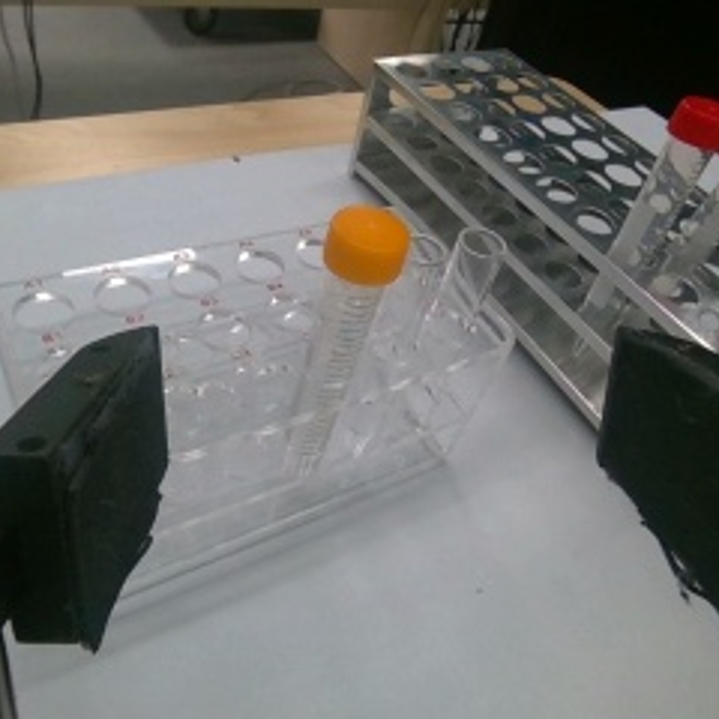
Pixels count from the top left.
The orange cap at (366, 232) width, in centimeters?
2.1 centimeters
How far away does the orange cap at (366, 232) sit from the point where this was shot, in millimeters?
160 millimeters
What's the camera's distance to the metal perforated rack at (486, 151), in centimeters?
30.5 centimeters
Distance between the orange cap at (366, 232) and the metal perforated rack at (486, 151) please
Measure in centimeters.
17.4 centimeters
